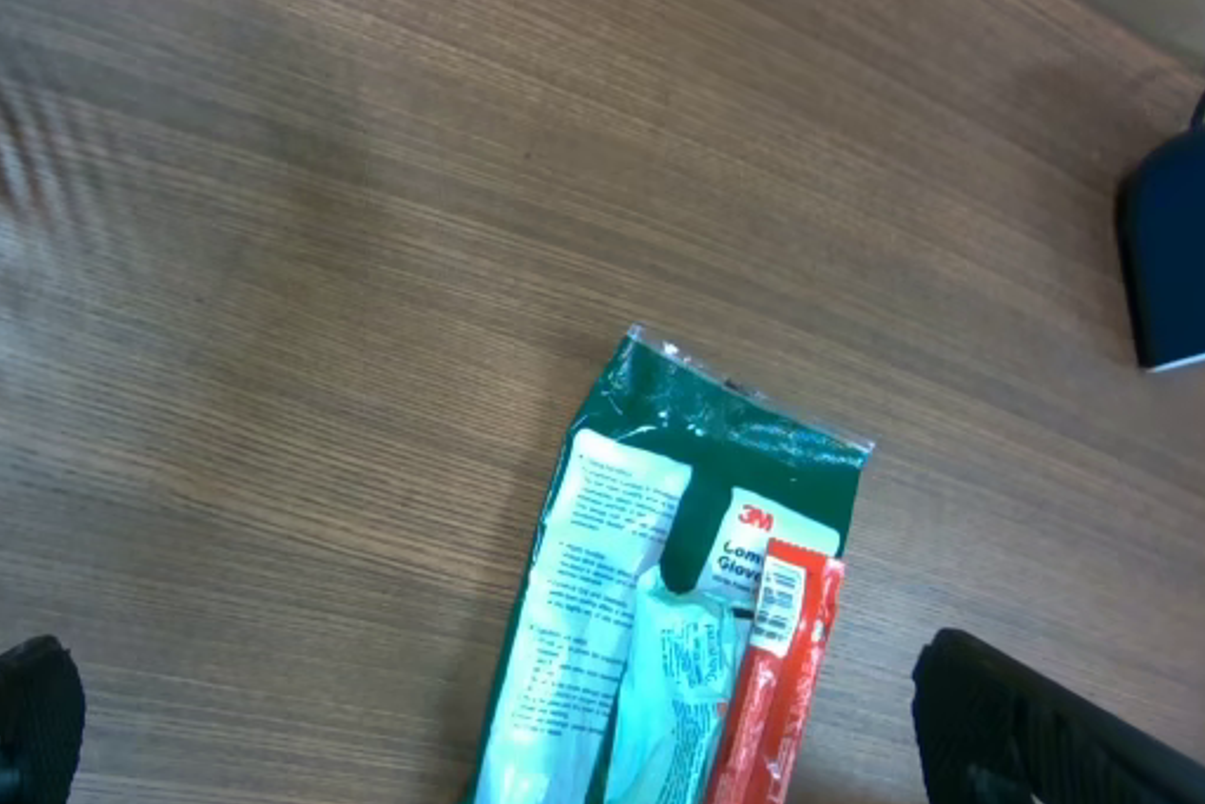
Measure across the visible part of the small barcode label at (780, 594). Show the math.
Physical size ≈ 3.2 cm
Edge pixels: (771, 650), (786, 564)
Apparent size = sqrt((786 - 771)^2 + (650 - 564)^2) = 87 px
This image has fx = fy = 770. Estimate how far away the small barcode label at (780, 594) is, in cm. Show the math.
Distance = focal length * physical size / apparent size = 770 * 3.2 / 87 = 28.3 cm
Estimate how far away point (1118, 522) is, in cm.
39.3
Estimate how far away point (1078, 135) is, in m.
0.40
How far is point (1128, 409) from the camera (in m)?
0.40
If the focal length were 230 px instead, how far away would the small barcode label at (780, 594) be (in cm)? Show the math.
Distance = focal length * physical size / apparent size = 230 * 3.2 / 87 = 8.5 cm
